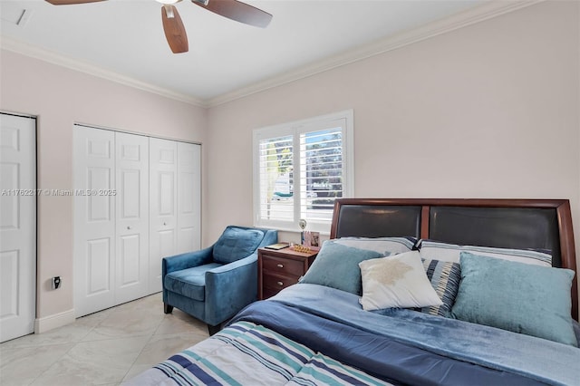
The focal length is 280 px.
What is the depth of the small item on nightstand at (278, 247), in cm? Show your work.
Opposite edges: (264, 248), (289, 244)
Actual size ≈ 27.3 cm
Size in pixels = √((289 - 264)² + (248 - 244)²) = 25 px
Depth = focal length · actual size / size in pixels = 280 · 27.3 / 25 = 305.8 cm
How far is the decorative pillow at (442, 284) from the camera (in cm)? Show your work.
Opposite edges: (444, 261), (436, 315)
Actual size ≈ 31.7 cm
Size in pixels = √((444 - 436)² + (315 - 261)²) = 55 px
Depth = focal length · actual size / size in pixels = 280 · 31.7 / 55 = 161.4 cm
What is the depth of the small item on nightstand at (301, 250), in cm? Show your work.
Opposite edges: (290, 247), (311, 251)
Actual size ≈ 21.9 cm
Size in pixels = √((311 - 290)² + (251 - 247)²) = 21 px
Depth = focal length · actual size / size in pixels = 280 · 21.9 / 21 = 292.0 cm
